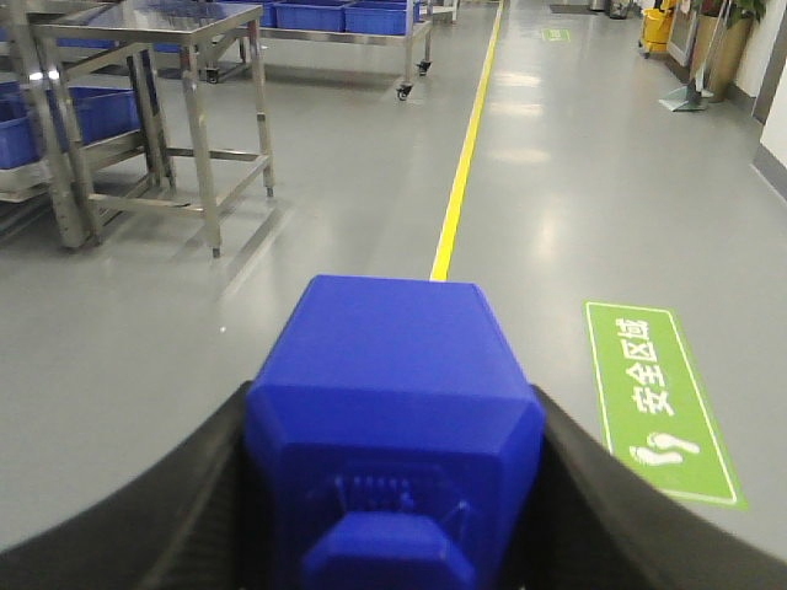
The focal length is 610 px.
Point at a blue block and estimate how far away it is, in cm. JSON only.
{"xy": [391, 405], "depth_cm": 9.1}
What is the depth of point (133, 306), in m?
1.92
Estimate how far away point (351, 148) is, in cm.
322.6
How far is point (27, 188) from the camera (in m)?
2.02
